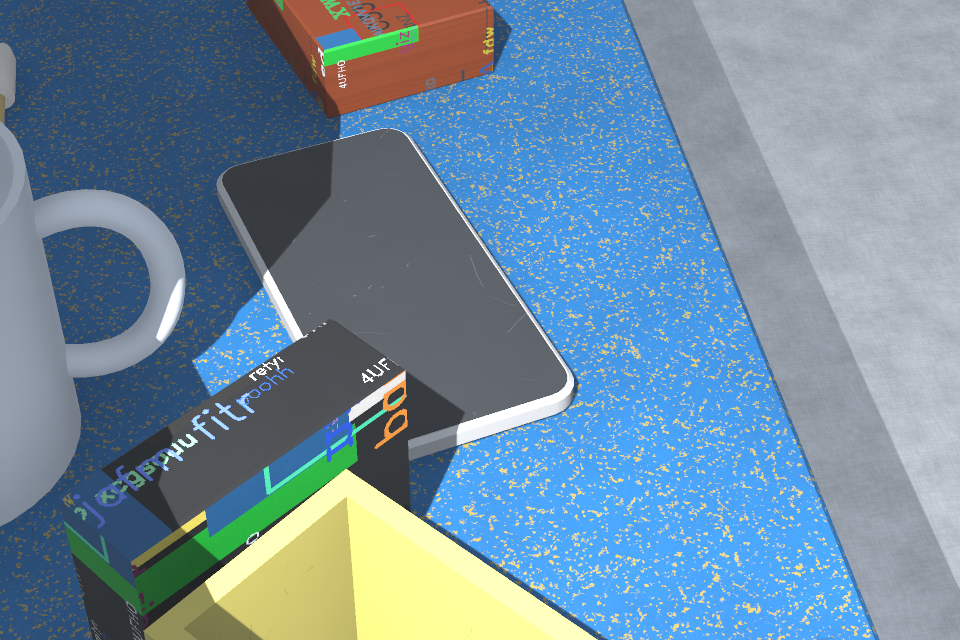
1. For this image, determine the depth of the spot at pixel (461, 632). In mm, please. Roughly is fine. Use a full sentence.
Measured from the camera, the spot at pixel (461, 632) is 395 mm away.
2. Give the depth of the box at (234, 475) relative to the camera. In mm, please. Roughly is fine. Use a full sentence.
Seen from the camera, the box at (234, 475) lies at a depth of 405 mm.
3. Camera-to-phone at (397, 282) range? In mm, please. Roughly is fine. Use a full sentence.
The camera is separated from the phone at (397, 282) by 547 mm.
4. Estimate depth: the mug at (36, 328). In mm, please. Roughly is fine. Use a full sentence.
The distance from the camera to the mug at (36, 328) is 464 mm.
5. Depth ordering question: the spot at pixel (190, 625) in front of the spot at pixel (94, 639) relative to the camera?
yep
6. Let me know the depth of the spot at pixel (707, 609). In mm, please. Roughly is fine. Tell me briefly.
The depth of the spot at pixel (707, 609) is 462 mm.
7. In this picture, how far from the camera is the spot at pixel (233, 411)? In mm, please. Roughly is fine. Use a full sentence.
Along the camera's viewing axis, the spot at pixel (233, 411) is 420 mm out.
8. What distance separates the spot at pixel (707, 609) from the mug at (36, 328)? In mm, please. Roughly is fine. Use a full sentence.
The distance of the spot at pixel (707, 609) from the mug at (36, 328) is about 196 mm.
